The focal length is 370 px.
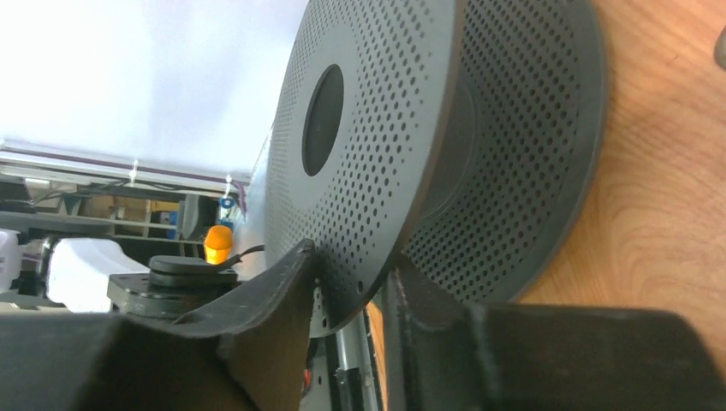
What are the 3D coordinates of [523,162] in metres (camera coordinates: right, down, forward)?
(0.063, -0.016, 0.141)

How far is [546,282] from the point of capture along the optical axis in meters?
0.14

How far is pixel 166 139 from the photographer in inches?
21.13

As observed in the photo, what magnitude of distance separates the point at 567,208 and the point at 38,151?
653mm

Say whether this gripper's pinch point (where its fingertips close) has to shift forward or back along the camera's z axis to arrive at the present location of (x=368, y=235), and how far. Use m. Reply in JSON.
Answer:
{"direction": "back", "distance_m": 0.036}

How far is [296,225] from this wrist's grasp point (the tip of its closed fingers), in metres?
0.03

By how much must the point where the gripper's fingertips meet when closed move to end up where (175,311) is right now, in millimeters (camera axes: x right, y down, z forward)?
(-106, 47, 72)

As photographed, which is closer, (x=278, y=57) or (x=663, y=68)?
(x=663, y=68)

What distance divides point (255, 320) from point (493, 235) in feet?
0.36

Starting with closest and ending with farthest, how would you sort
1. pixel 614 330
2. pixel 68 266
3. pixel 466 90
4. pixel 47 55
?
pixel 614 330, pixel 466 90, pixel 68 266, pixel 47 55

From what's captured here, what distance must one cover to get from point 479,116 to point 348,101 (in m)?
0.06

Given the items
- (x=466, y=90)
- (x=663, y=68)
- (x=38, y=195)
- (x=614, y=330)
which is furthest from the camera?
(x=38, y=195)

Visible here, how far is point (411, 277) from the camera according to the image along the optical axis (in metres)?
0.10

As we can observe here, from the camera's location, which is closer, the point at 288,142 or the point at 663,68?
the point at 663,68

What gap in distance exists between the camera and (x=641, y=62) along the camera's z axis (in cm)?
11.6

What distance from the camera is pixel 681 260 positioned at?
0.10 metres

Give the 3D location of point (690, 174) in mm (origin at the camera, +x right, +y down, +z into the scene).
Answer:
(93, -8, 102)

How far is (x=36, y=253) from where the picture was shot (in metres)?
0.39

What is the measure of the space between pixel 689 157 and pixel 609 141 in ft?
0.08

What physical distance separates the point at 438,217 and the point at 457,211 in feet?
0.03

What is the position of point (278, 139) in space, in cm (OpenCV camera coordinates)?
(-5.0, -3.9, 22.6)

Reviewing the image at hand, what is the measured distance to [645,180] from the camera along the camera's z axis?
0.11 metres

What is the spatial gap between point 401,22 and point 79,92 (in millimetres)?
497

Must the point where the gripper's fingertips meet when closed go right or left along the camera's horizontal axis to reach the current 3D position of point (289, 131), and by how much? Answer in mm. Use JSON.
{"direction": "left", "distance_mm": 33}

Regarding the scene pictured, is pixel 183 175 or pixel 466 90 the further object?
pixel 183 175

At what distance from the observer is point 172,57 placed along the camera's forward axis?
0.43 meters

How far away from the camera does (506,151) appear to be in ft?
0.48
